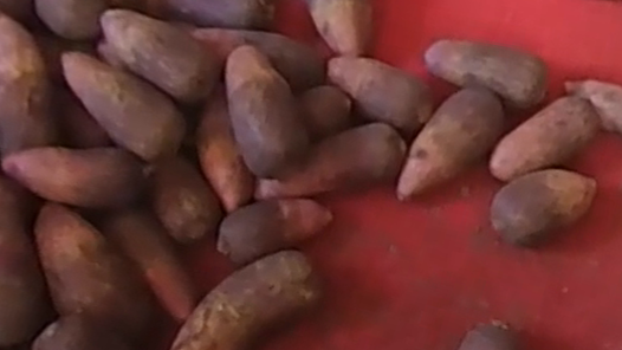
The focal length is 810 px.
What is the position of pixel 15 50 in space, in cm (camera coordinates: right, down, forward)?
(-30.3, -12.5, 86.8)

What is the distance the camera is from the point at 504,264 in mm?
918

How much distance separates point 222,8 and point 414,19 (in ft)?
0.891

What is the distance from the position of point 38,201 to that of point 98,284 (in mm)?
101

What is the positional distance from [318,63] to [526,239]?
321 millimetres

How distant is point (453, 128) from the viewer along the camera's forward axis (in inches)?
36.44

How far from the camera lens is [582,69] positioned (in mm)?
1061

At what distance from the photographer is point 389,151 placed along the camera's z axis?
3.039 feet

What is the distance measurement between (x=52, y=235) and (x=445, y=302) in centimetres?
42.2

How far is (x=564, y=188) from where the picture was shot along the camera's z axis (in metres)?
0.896

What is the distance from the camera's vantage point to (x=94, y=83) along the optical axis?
2.871 feet

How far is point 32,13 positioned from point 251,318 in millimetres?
435

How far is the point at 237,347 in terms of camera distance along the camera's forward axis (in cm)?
81.8

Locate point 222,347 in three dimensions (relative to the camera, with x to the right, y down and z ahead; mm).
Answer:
(-89, 175, 811)

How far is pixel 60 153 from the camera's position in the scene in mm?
821

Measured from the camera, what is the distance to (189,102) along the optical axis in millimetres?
895

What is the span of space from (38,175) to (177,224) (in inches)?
5.97

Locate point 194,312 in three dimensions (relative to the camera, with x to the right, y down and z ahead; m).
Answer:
(-0.119, 0.142, 0.824)
